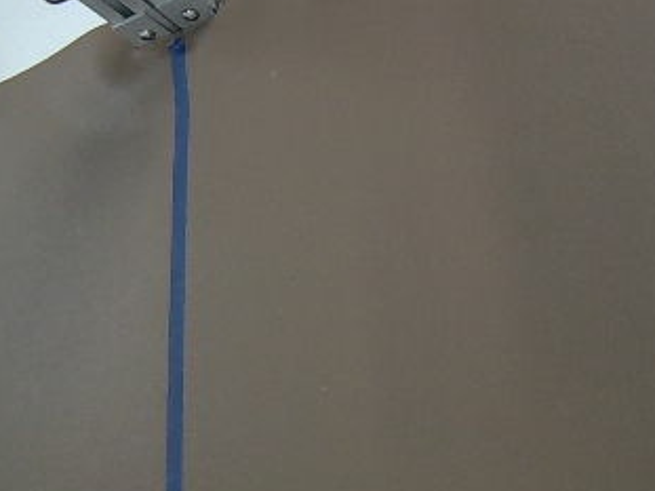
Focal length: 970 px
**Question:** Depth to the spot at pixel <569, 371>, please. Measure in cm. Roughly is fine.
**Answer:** The camera is 39cm from the spot at pixel <569, 371>.

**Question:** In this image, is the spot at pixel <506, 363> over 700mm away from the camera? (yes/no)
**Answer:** No

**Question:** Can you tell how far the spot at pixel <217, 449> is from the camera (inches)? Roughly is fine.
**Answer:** Roughly 19in from the viewpoint.

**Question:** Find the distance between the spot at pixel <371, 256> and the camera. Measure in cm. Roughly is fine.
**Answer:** It's roughly 47cm from the lens.

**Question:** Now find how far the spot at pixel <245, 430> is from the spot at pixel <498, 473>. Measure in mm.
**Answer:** I get 135mm.

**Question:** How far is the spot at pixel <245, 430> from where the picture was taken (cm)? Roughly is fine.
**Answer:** It's 47cm away.

